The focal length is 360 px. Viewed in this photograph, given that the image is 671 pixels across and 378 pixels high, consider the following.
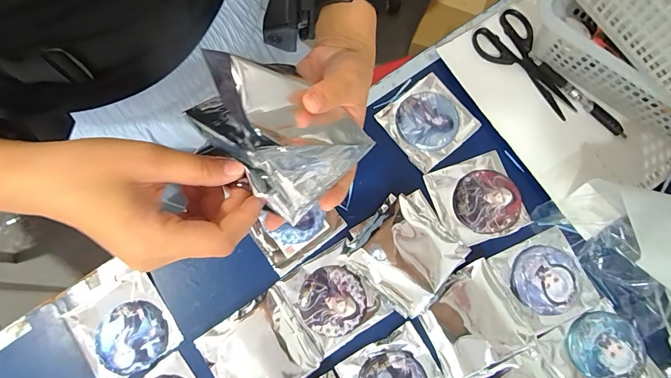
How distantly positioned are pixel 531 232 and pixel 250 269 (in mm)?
323

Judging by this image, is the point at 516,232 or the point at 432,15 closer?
the point at 516,232

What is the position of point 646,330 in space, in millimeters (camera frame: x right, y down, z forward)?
(334, 151, 376)

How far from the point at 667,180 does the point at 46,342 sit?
73.7cm

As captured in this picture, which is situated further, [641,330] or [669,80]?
[641,330]

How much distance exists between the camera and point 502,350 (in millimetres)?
348

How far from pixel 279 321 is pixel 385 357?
119mm

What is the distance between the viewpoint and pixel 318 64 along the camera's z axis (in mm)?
290

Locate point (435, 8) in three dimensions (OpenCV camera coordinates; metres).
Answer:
(0.323, -0.577, 1.162)

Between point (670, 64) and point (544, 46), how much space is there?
13.2 centimetres

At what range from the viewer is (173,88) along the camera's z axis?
321 millimetres

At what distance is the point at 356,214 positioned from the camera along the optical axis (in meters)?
0.42

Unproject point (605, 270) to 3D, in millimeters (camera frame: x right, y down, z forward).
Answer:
(294, 89, 385)

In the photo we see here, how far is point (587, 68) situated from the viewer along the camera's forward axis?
403 millimetres

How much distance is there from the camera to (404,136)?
432 millimetres

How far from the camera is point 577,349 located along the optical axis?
14.99 inches

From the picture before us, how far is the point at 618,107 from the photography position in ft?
1.41

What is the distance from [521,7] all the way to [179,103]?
43.7 cm

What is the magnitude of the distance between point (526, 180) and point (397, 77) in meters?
0.20

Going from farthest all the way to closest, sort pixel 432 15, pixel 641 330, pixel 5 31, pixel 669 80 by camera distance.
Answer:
pixel 432 15, pixel 641 330, pixel 669 80, pixel 5 31

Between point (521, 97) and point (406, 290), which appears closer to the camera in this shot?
point (406, 290)

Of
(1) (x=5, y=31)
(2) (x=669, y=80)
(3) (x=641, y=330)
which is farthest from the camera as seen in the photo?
(3) (x=641, y=330)

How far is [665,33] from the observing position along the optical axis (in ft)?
1.00
